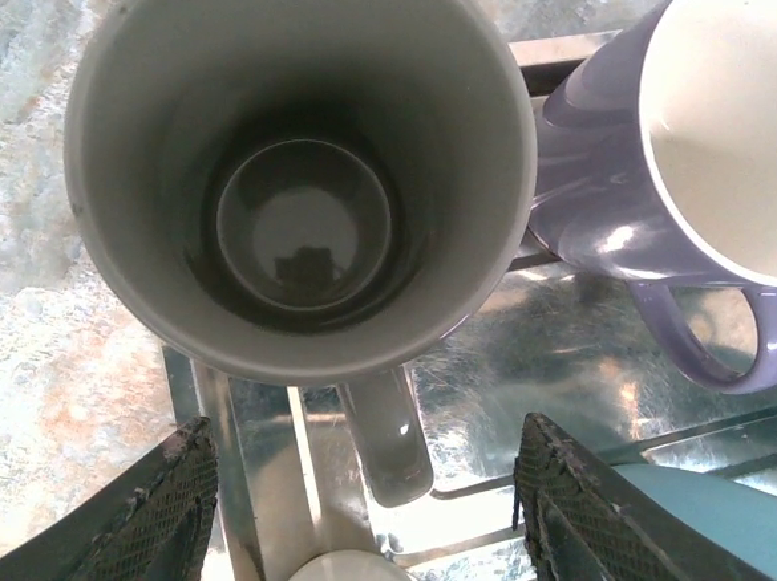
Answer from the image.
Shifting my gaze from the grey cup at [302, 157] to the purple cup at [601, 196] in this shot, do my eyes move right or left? right
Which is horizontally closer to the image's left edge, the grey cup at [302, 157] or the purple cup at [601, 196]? the grey cup
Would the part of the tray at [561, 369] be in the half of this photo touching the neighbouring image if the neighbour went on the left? no
